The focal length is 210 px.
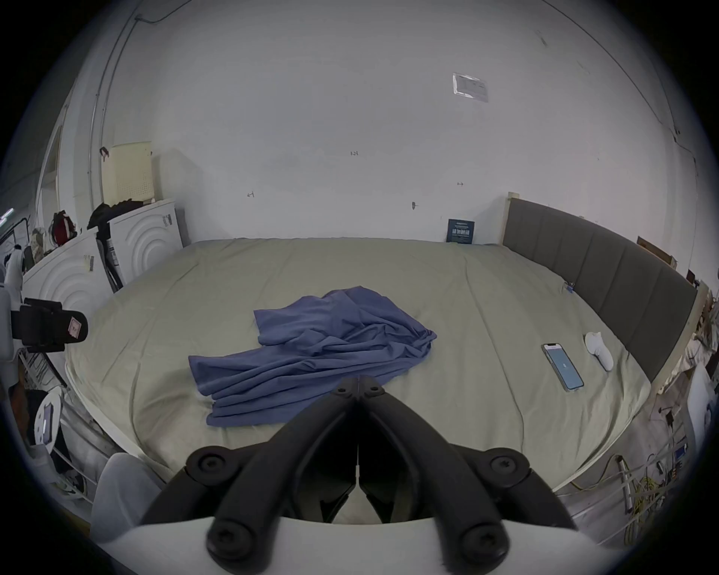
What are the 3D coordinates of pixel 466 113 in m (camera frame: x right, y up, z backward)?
(0.603, 0.982, -0.834)

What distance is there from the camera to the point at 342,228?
47.32 inches

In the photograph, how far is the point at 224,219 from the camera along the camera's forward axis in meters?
1.189

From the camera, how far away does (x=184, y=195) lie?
109.5 centimetres

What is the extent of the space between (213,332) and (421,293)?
560 mm

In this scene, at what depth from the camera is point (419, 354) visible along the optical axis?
1.205 feet

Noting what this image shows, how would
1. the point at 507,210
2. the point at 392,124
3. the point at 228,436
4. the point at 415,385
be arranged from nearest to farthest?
the point at 228,436
the point at 415,385
the point at 392,124
the point at 507,210

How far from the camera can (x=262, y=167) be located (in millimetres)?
1039

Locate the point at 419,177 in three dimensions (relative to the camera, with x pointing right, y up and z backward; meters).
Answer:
(0.330, 0.610, -1.047)

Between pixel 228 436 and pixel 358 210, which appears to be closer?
pixel 228 436

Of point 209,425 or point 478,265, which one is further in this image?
point 478,265

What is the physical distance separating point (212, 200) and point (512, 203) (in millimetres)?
1862

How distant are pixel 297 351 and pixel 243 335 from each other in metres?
0.161

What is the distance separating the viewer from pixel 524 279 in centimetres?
65.9

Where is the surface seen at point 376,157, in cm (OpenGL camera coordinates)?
(8.8, 70.4, -100.9)

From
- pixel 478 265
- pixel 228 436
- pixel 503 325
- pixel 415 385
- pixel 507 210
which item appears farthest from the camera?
pixel 507 210

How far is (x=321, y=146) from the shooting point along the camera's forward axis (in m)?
0.987

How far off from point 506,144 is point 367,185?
911mm

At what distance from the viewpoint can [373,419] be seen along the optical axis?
0.074 metres

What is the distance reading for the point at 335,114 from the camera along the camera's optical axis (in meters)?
0.896

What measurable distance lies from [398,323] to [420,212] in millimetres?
919

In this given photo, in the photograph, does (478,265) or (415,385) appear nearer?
(415,385)

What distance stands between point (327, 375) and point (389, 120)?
3.957 feet
